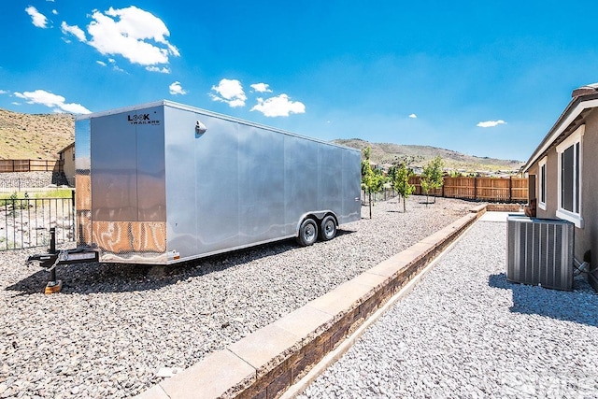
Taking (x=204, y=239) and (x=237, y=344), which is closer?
(x=237, y=344)

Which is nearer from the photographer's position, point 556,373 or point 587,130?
point 556,373

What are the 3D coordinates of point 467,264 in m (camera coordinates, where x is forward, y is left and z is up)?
(5.70, -3.57, -1.38)

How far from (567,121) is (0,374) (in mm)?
7782

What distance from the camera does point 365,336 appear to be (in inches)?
117

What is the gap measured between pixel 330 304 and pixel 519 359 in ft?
6.08

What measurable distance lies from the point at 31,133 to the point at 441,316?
73.4 m

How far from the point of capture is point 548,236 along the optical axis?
13.9ft

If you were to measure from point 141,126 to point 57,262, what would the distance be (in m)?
2.36

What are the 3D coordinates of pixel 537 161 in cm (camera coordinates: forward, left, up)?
(1134, -1006, 161)

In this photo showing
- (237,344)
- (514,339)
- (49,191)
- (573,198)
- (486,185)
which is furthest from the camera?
(486,185)

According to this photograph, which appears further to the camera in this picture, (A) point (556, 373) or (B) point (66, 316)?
(B) point (66, 316)

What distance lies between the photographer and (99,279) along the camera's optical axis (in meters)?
4.45

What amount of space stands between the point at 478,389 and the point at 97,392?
3001mm

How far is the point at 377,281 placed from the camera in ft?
11.5

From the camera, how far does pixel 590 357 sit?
2592mm

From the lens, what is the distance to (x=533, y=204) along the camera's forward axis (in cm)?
1299

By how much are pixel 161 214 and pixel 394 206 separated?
15492 mm

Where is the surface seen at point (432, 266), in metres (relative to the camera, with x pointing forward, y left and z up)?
(5.41, -2.67, -1.35)

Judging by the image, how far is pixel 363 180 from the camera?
1447cm

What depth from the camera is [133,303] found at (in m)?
3.60

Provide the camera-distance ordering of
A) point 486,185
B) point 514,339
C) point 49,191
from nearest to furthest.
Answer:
point 514,339
point 49,191
point 486,185

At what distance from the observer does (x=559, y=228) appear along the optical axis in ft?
13.5
